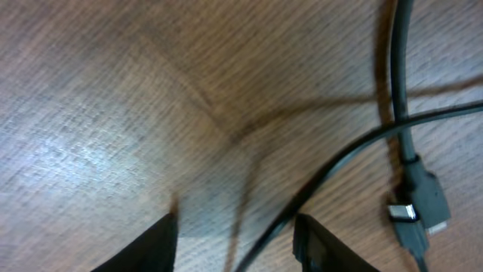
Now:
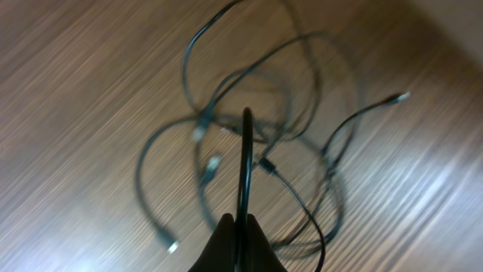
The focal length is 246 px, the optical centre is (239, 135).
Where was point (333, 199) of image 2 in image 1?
out of view
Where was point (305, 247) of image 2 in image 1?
out of view
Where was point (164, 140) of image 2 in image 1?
out of view
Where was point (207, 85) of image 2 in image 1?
out of view
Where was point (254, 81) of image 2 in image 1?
out of view
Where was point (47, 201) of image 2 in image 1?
[21, 30]
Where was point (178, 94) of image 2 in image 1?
out of view
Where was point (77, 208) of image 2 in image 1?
[145, 74]
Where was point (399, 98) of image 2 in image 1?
out of view
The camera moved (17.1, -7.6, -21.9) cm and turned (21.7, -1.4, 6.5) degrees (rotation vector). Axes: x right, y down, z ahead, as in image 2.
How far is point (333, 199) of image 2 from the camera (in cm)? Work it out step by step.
Same point in image 1: out of view, so can't triangulate
Depth by eye ~ 31.6 cm
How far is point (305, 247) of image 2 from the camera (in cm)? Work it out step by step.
Same point in image 1: out of view, so can't triangulate
Depth by eye ~ 31.2 cm
